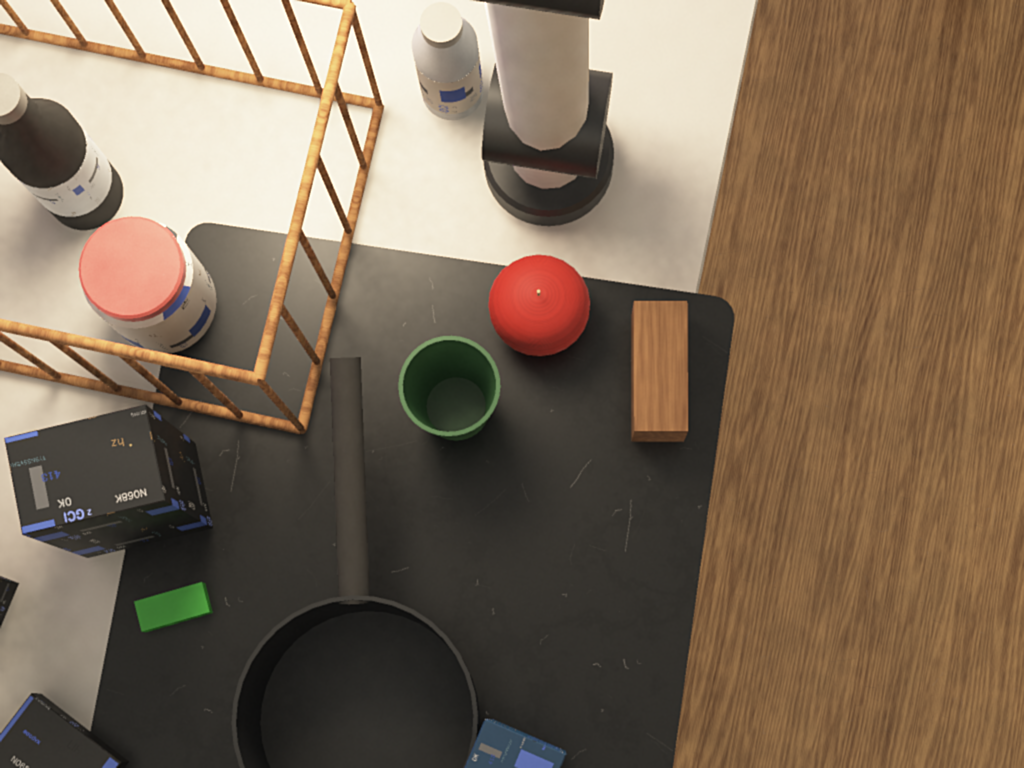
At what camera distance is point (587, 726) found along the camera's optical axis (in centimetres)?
136.6

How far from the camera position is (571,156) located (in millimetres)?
1305

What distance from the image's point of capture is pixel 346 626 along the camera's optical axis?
1380 millimetres

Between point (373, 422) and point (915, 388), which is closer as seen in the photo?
point (373, 422)

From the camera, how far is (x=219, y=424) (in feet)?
4.64

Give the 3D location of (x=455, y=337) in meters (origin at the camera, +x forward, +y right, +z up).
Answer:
(1.328, -0.040, 0.033)

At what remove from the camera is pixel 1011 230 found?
2.10 m

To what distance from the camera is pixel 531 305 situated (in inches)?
53.31

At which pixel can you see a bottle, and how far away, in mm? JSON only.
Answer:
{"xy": [447, 62], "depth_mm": 1343}

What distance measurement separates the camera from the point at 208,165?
1.45m

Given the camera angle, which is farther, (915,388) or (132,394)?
(915,388)

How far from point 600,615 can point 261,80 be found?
1.610 feet

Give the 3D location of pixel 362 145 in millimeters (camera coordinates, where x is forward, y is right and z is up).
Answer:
(1452, -117, 187)

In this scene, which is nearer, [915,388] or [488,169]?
[488,169]

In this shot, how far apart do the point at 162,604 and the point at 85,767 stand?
0.13 metres

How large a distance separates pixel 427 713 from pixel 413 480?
17.4 cm

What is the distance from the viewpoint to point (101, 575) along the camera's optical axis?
4.581 ft

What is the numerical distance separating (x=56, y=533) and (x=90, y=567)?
0.487 feet
